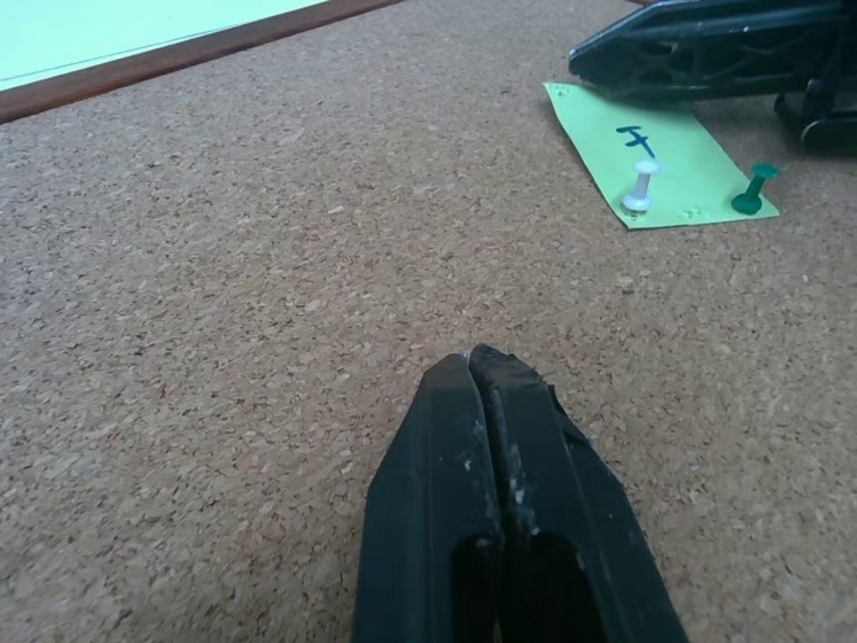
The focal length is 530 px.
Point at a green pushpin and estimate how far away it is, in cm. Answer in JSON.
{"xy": [753, 189], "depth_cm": 14.7}
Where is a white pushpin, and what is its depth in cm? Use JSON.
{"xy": [640, 186], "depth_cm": 14.4}
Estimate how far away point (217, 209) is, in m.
0.14
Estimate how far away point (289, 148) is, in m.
0.17
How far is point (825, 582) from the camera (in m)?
0.09
